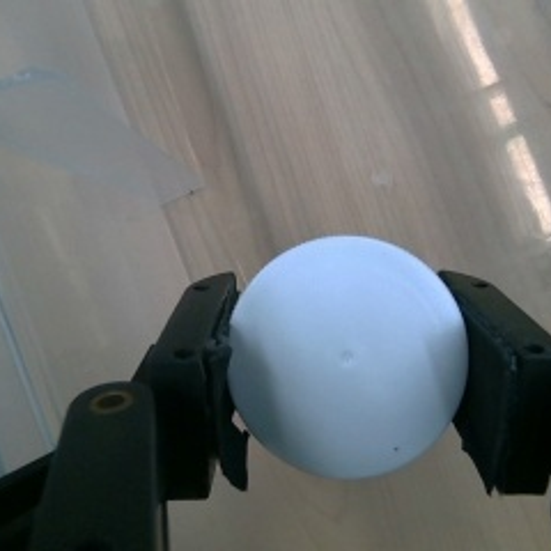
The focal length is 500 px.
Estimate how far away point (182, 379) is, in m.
0.072
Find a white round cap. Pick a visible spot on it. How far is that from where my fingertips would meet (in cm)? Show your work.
Where the fingertips would meet: at (334, 304), depth ≈ 11.2 cm
White round cap: at (347, 368), depth ≈ 8.3 cm
Forward = object depth - fingertip depth = 8.3 - 11.2 = -2.9 cm
Right of the fingertips ≈ 0.0 cm
Down from the fingertips ≈ 0.9 cm
Distance = √(forward² + right² + down²) = √((-2.9)² + 0.0² + 0.9²) = 3.0 cm
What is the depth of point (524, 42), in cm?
15.3
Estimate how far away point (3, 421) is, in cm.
16.4
